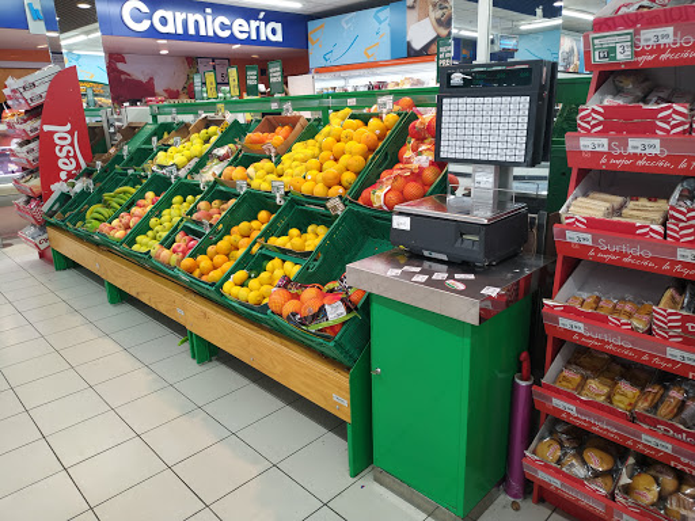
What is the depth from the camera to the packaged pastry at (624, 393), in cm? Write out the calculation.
Edge pixels: (629, 381), (615, 407)
Real size parallel to the image plane ≈ 12.0 cm
Size in the image = √((629 - 615)² + (407 - 381)²) = 30 px
Focal length ≈ 500 px
Depth = focal length · real size / size in the image = 500 · 12.0 / 30 = 200.0 cm
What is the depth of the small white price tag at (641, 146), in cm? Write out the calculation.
Edge pixels: (627, 145), (660, 146)
Real size parallel to the image plane ≈ 11.0 cm
Size in the image = √((660 - 627)² + (146 - 145)²) = 33 px
Depth = focal length · real size / size in the image = 500 · 11.0 / 33 = 166.7 cm
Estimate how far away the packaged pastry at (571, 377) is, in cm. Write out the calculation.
Edge pixels: (559, 373), (583, 385)
Real size parallel to the image plane ≈ 11.4 cm
Size in the image = √((583 - 559)² + (385 - 373)²) = 27 px
Depth = focal length · real size / size in the image = 500 · 11.4 / 27 = 211.1 cm
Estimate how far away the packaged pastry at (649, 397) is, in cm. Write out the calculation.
Edge pixels: (660, 384), (638, 411)
Real size parallel to the image plane ≈ 13.7 cm
Size in the image = √((660 - 638)² + (411 - 384)²) = 35 px
Depth = focal length · real size / size in the image = 500 · 13.7 / 35 = 195.7 cm
